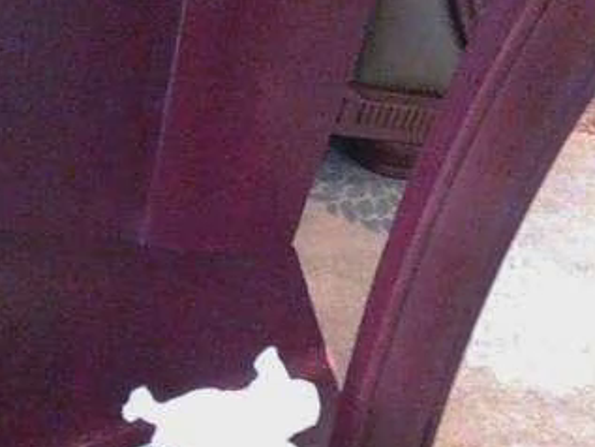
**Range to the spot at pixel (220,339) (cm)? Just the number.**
75.0

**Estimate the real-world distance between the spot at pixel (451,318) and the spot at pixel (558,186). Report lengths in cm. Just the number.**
100.2

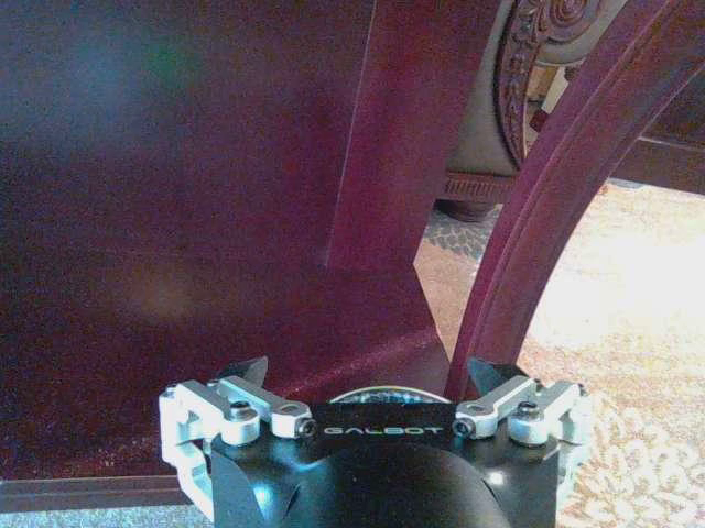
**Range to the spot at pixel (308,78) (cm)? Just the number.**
64.8

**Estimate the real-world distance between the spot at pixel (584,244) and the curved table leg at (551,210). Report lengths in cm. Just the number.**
98.8

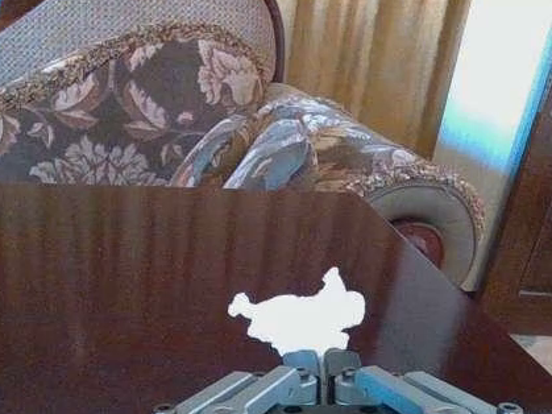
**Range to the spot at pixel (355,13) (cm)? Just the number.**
216.9

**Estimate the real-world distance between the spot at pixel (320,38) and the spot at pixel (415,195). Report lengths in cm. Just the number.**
148.6

